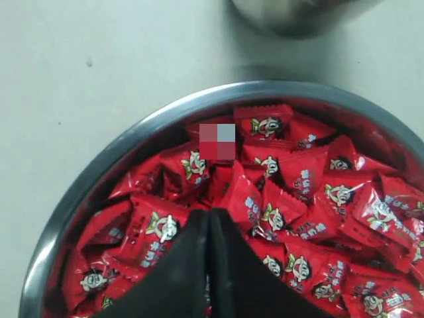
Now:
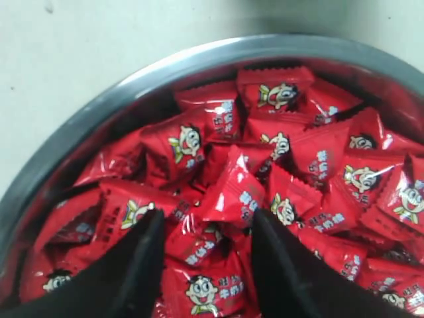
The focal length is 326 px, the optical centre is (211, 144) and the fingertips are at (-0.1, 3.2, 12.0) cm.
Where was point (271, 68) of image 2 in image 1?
[259, 106]
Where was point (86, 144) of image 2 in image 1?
[118, 165]
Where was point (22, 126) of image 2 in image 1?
[66, 153]
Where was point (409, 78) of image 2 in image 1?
[372, 112]
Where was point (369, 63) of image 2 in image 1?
[337, 101]
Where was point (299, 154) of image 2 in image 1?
[286, 173]
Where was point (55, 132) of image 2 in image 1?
[97, 156]
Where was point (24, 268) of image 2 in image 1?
[66, 266]
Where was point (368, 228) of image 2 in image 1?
[347, 236]
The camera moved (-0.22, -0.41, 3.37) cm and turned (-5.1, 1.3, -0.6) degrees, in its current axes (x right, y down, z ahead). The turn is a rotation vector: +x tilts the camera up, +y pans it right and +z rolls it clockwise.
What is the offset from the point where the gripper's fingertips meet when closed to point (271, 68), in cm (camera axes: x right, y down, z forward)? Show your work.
In image 1: (259, 106)
Lens distortion: small
With the camera's turn undone = (259, 106) rotated by (5.1, -1.3, 0.6) degrees = (253, 77)
Parallax in x = 253 - 271 = -18 px
Pixels from centre = 253 - 211 = 42 px
Depth = (focal length * move right - pixels from centre * move ahead) / parallax = (326 * (-0.22) - 42 * 3.37) / (-18) = (-71.72 - 141.54) / (-18) = -213.26 / (-18) = 11.8 cm
Right of the camera = (x - centre x) * depth / focal length = (271 - 211) * 11.8 / 326 = 2.2 cm
Down from the camera = (y - centre y) * depth / focal length = (68 - 144) * 11.8 / 326 = -2.8 cm
Offset = (right, down, depth) - fingertips = (2.2, -2.8, 11.8) - (-0.1, 3.2, 12.0) = (2.3, -6.0, -0.2) cm
Would closing now pinch that exact spot? no
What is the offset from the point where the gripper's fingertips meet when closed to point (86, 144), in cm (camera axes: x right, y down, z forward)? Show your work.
In image 1: (118, 165)
Lens distortion: small
With the camera's turn undone = (118, 165) rotated by (5.1, -1.3, 0.6) degrees = (110, 135)
Parallax in x = 110 - 86 = 24 px
Pixels from centre = 110 - 211 = -101 px
Depth = (focal length * move right - pixels from centre * move ahead) / parallax = (326 * (-0.22) - (-101) * 3.37) / 24 = (-71.72 - (-340.37)) / 24 = 268.65 / 24 = 11.2 cm
Right of the camera = (x - centre x) * depth / focal length = (86 - 211) * 11.2 / 326 = -4.3 cm
Down from the camera = (y - centre y) * depth / focal length = (144 - 144) * 11.2 / 326 = 0.0 cm
Offset = (right, down, depth) - fingertips = (-4.3, 0.0, 11.2) - (-0.1, 3.2, 12.0) = (-4.2, -3.2, -0.8) cm
Would closing now pinch that exact spot? no
